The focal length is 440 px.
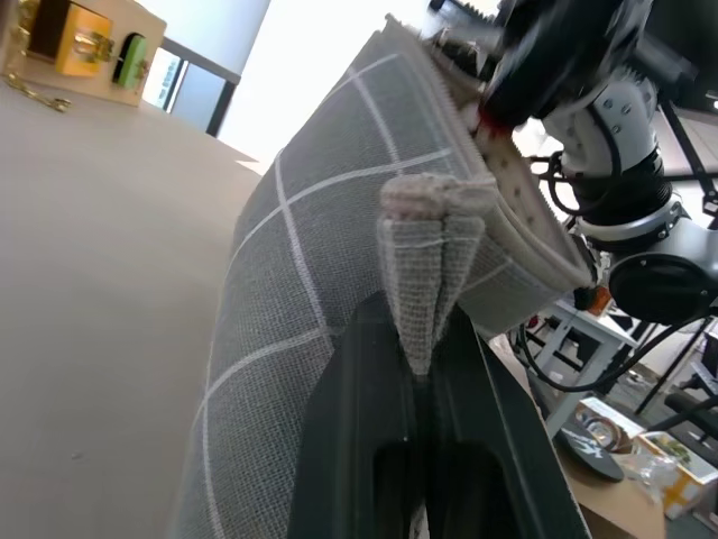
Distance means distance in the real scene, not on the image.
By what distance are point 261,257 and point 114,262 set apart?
138 mm

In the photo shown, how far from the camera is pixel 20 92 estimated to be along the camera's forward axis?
16.81 inches

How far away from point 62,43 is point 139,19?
0.481 ft

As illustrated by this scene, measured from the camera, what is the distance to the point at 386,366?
6.3 cm

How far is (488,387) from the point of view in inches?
2.46

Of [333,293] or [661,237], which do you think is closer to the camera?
[333,293]

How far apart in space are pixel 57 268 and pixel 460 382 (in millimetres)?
200

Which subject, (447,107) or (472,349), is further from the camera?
(447,107)

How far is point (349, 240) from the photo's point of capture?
0.365 feet

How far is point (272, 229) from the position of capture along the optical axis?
13.0 centimetres

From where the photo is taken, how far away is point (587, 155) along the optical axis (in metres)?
0.309

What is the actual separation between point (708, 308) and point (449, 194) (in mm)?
361

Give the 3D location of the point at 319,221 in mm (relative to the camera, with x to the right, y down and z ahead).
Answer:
(-11, -14, 119)

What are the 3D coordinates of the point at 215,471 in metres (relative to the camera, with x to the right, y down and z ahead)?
(-0.028, 0.040, 0.088)

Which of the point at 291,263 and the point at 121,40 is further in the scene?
the point at 121,40

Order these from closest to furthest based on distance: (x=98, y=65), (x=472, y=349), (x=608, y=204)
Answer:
(x=472, y=349), (x=608, y=204), (x=98, y=65)

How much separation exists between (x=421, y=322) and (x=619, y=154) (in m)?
0.300

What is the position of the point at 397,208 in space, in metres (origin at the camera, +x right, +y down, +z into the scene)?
(0.006, -0.009, 0.063)

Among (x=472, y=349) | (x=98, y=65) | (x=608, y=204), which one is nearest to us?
(x=472, y=349)

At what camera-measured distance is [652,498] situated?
1.123 metres

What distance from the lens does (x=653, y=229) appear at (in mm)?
325

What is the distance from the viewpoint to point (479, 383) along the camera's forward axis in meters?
0.063

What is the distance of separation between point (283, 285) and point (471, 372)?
5.9 centimetres
